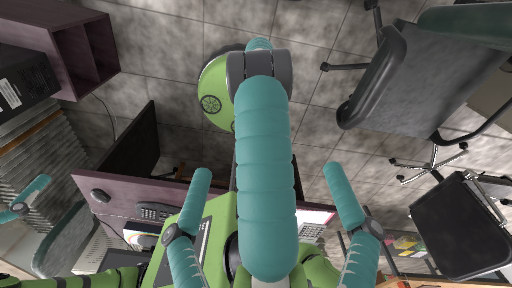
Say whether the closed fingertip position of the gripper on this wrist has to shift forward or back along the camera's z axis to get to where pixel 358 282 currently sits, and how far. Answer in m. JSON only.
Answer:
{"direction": "back", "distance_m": 0.052}

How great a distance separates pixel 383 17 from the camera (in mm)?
1102

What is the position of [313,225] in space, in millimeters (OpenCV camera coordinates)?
(334, 474, 1115)

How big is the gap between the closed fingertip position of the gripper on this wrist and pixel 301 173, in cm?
196.1

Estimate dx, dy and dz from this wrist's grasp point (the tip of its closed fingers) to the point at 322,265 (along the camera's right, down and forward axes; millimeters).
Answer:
(99, 194, 170)

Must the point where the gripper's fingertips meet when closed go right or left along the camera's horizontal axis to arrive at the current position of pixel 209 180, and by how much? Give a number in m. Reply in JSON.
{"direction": "left", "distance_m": 0.041}

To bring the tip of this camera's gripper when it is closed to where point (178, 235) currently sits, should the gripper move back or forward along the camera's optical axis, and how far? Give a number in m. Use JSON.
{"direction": "back", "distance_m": 0.020}

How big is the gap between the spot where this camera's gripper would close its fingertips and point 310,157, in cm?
180.3

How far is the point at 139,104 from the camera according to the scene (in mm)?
1478

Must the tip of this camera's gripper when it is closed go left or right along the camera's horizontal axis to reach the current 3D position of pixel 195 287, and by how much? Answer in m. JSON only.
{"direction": "left", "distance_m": 0.032}

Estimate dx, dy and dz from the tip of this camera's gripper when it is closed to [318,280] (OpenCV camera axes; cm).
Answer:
(8.3, 19.7, 14.2)

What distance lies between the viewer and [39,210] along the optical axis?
1276 mm

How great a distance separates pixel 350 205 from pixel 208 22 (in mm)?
1296

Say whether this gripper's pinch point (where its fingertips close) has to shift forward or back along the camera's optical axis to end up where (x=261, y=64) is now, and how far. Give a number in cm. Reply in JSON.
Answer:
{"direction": "back", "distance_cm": 8.8}

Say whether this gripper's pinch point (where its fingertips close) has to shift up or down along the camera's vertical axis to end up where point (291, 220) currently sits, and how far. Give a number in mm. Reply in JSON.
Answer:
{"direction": "down", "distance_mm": 18}

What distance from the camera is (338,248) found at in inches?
130.82

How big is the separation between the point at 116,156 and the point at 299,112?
125.6 centimetres

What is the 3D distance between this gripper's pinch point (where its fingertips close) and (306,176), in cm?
201.3

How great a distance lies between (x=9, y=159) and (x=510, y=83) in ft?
9.557

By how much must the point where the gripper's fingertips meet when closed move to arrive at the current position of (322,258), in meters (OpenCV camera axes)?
(0.102, 0.188, 0.179)
